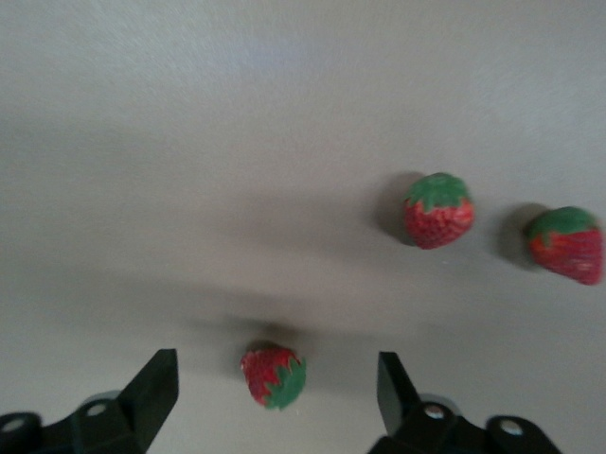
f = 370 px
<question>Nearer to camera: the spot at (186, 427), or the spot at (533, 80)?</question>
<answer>The spot at (533, 80).</answer>
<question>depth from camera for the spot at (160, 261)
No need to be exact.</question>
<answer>20 centimetres.</answer>
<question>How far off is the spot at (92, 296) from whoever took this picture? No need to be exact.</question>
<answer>20 centimetres.</answer>
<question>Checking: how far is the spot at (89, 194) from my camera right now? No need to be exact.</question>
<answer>19 centimetres.</answer>
